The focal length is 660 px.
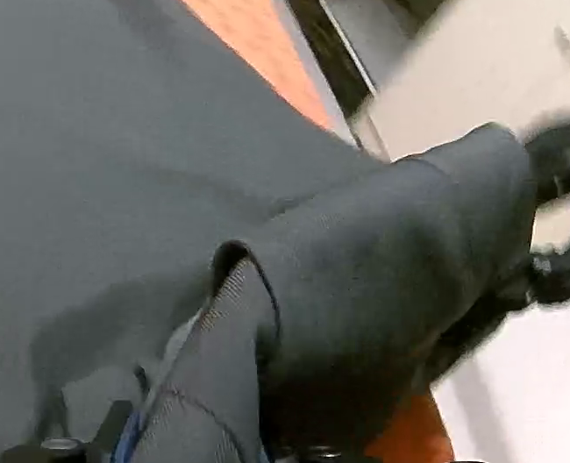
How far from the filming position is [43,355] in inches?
8.02

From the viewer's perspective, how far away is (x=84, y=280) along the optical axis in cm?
23.0

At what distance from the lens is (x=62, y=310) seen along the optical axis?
0.218m

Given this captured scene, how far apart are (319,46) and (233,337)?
225.9 centimetres

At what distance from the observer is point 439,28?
5.410 feet

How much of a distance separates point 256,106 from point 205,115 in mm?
36

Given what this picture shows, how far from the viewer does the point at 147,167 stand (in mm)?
284

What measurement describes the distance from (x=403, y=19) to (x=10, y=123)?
2.827 meters

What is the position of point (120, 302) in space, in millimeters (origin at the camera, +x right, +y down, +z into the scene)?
(-59, 26, 231)

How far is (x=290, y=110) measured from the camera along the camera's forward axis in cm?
36.7

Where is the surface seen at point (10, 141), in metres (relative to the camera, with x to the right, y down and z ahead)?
(-0.110, -0.038, 0.251)

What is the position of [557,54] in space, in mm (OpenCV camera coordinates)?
(609, -389, 1336)

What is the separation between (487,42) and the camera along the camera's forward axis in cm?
151.1

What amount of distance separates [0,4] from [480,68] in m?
1.406

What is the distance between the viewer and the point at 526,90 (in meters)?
1.410

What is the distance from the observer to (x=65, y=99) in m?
0.284

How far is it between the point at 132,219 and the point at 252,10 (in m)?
0.251
